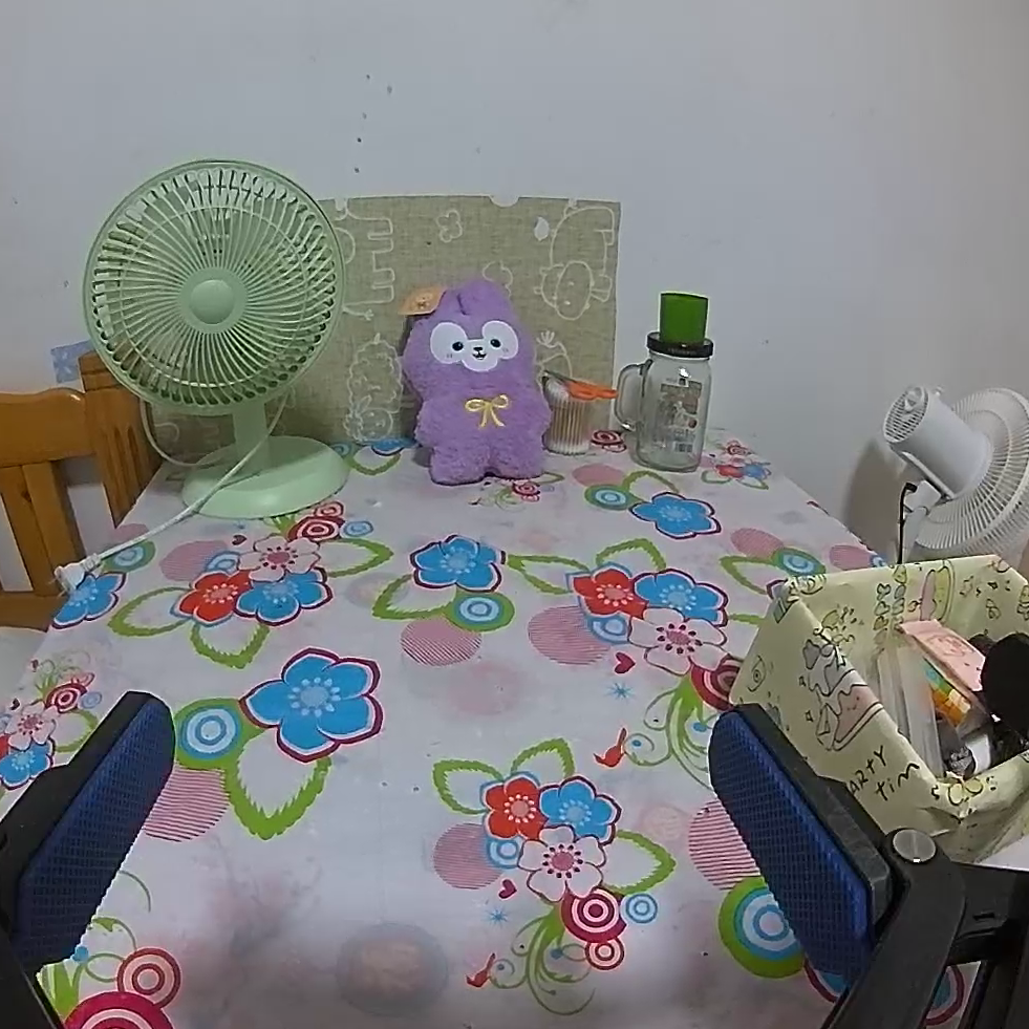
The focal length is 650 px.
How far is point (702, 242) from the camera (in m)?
0.702
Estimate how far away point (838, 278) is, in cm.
73.2
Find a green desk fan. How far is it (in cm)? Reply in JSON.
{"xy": [222, 338], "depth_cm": 47.9}
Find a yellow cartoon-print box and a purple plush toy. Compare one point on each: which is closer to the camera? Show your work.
Yellow cartoon-print box: at (904, 768), depth ~ 18.7 cm
Purple plush toy: at (479, 395), depth ~ 63.2 cm
Comparison: 18.7 < 63.2
Answer: yellow cartoon-print box
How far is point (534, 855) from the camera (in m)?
0.276
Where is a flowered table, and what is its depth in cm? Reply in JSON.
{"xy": [432, 684], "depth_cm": 38.8}
